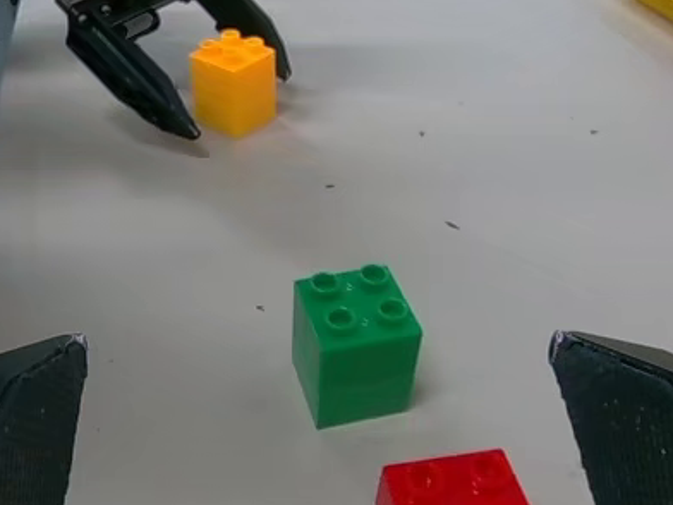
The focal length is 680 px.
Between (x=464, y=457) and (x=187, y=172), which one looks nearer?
(x=464, y=457)

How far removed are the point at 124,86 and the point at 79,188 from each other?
5.5 centimetres

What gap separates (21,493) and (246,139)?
278 millimetres

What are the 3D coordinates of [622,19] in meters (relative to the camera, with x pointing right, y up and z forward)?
(0.187, 0.153, 0.476)

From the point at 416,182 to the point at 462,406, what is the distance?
4.91 inches

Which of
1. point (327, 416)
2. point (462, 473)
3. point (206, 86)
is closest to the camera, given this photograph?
point (462, 473)

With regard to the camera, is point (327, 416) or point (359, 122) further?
point (359, 122)

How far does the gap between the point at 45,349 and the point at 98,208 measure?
0.704 feet

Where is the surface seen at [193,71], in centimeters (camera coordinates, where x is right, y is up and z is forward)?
(-6.9, 8.7, 32.5)

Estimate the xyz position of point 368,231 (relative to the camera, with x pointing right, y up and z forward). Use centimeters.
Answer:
(1.3, 0.9, 28.6)

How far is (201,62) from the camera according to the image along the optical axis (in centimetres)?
31.9

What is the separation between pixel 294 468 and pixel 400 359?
0.04 m

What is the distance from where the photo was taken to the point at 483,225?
0.29 meters

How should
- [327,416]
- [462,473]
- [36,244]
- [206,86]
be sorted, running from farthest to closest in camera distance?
[206,86]
[36,244]
[327,416]
[462,473]

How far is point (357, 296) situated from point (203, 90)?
168mm

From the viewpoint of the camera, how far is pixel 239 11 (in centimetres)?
36.2

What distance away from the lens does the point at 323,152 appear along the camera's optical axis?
0.33 metres

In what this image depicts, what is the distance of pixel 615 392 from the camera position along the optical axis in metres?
0.09

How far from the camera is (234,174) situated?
31.3cm

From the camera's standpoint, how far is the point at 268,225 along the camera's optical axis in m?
0.29

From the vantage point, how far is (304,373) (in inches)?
8.48

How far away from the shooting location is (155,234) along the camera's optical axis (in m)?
0.28

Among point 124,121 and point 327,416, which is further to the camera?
point 124,121
